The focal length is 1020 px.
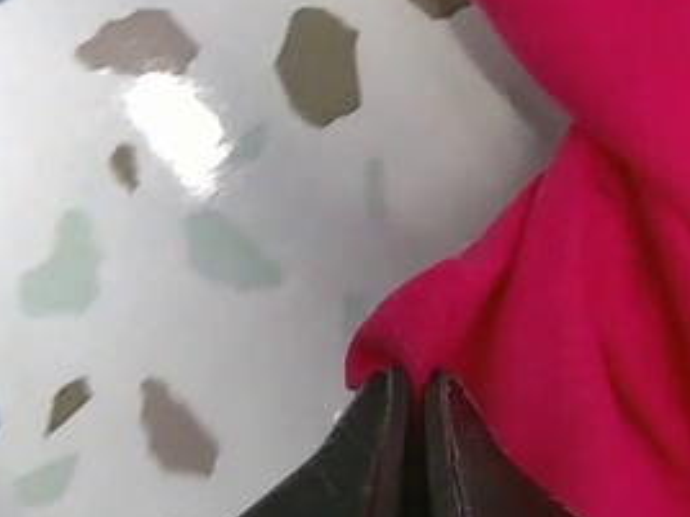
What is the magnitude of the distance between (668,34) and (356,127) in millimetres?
58

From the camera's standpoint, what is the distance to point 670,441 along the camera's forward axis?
16.1cm

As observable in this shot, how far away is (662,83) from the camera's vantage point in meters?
0.15

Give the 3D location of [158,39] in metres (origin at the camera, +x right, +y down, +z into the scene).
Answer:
(-0.034, -0.040, 0.190)

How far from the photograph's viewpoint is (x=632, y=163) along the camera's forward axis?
0.16m

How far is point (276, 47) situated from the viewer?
18.6cm

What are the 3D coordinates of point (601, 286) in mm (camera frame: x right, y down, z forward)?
(42, 5, 163)

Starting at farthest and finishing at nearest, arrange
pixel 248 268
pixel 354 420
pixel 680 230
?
1. pixel 248 268
2. pixel 680 230
3. pixel 354 420

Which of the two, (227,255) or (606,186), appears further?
(227,255)

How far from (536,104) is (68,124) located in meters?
0.09

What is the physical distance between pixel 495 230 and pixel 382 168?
2.6cm

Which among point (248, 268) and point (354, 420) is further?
point (248, 268)

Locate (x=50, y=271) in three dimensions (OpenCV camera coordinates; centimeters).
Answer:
(-5.5, 0.3, 19.6)

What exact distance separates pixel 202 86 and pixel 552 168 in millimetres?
66

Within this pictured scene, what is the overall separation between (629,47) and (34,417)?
0.13 metres

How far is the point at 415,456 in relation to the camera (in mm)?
111

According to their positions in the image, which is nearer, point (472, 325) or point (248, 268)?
point (472, 325)

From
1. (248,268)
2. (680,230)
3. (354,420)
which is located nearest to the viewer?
(354,420)

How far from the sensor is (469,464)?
0.10 metres

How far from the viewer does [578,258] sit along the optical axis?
0.533 ft

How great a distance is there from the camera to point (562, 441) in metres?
0.16

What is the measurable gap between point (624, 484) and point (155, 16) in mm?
117

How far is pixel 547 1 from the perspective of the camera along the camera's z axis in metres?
0.15
